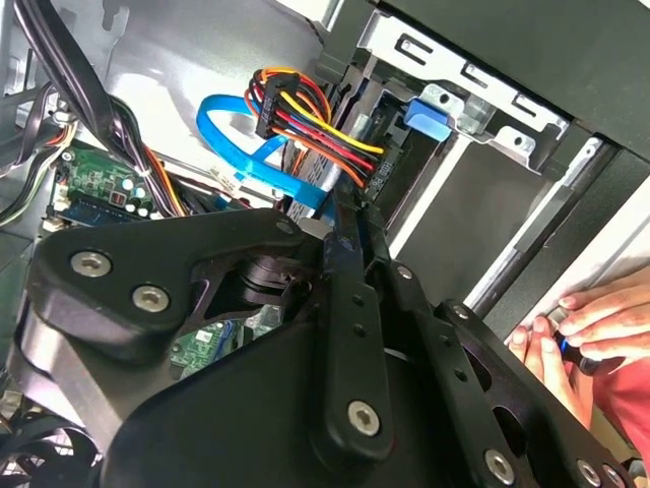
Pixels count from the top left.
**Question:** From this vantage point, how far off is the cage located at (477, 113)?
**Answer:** 15.2 centimeters

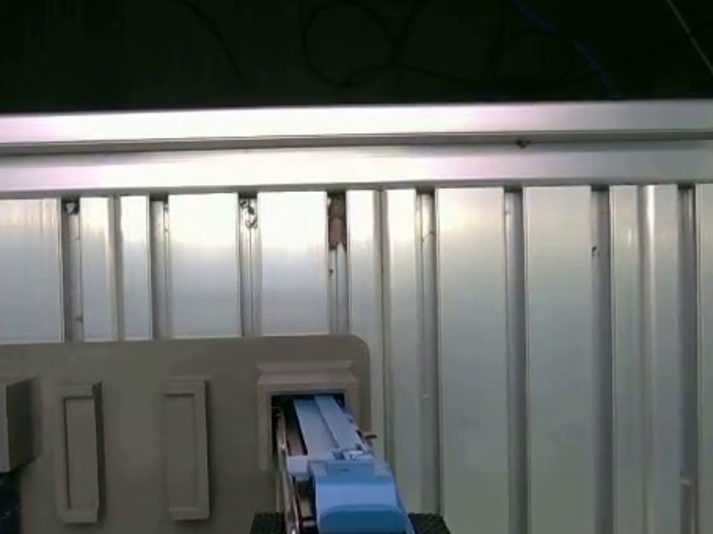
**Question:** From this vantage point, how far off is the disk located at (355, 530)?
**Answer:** 13.9 centimeters

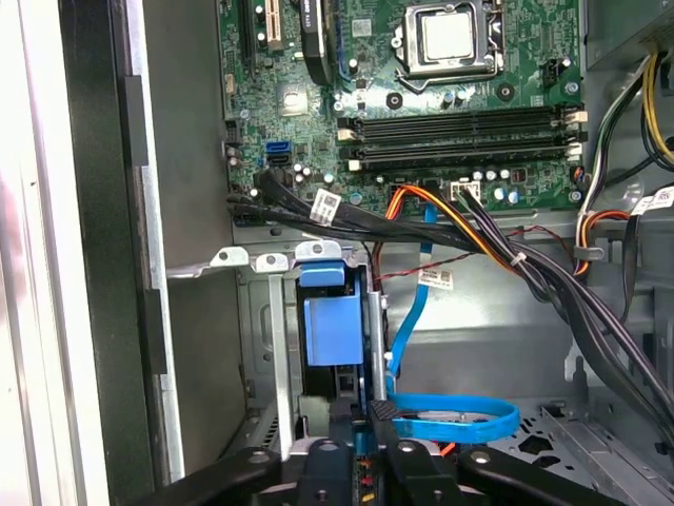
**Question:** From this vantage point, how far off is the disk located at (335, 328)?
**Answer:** 15.9 centimeters

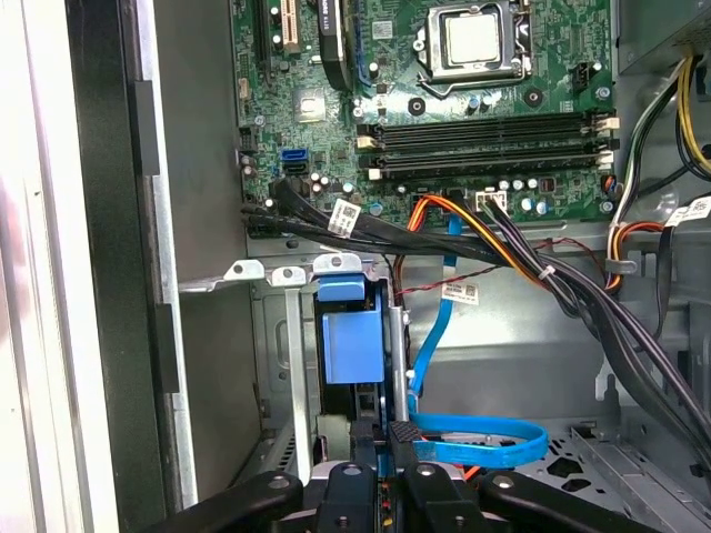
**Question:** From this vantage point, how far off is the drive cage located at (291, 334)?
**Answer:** 16.4 centimeters

